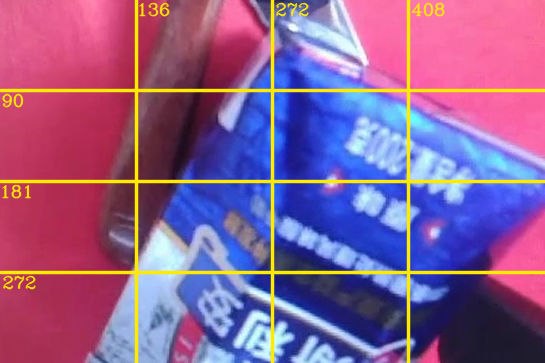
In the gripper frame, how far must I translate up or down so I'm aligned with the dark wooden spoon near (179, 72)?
Should be 5 cm up.
